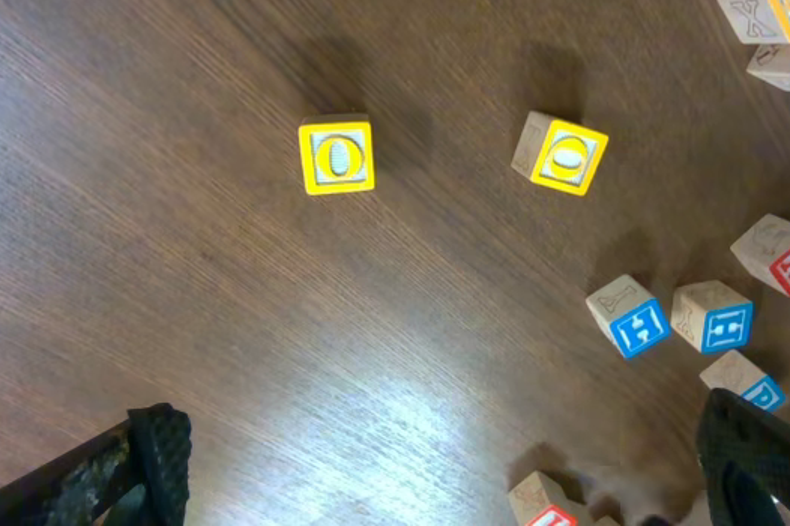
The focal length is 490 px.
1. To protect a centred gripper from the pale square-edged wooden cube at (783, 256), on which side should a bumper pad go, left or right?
Right
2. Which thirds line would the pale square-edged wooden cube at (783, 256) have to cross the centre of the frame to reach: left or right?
Left
